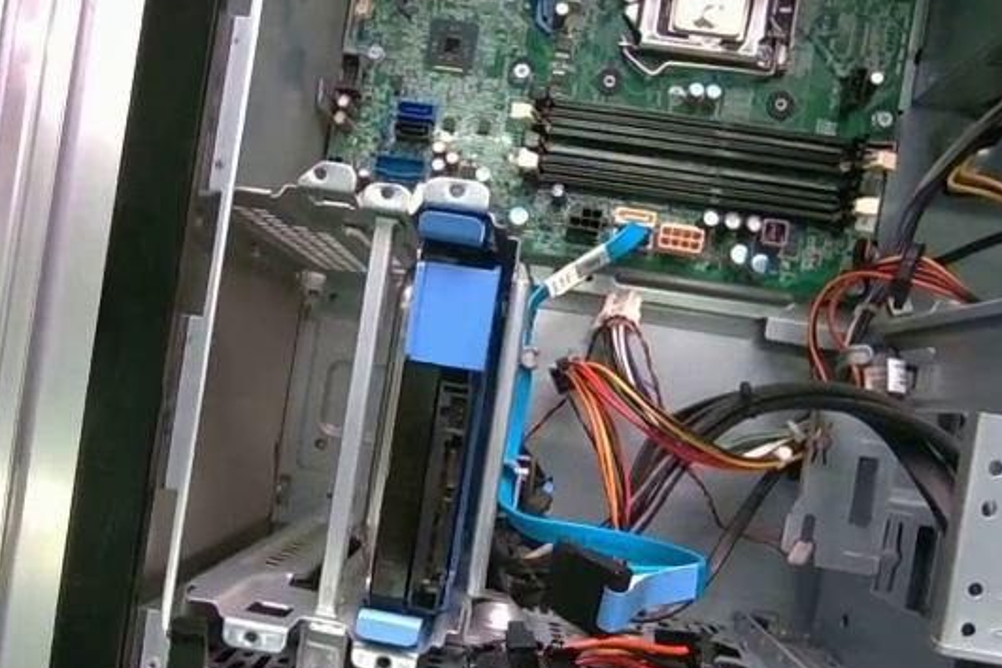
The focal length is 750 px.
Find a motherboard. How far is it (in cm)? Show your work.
Location: (699, 91)
Endpoints: (331, 118), (897, 118)
Size in pixels = 897 − 331 = 566 px
Real size ≈ 24.9 cm
Distance from the camera = focal length × real size / size in pixels = 750 × 24.9 / 566 = 33.0 cm
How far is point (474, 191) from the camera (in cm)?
19.4
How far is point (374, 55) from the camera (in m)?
0.340
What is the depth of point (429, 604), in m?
0.202
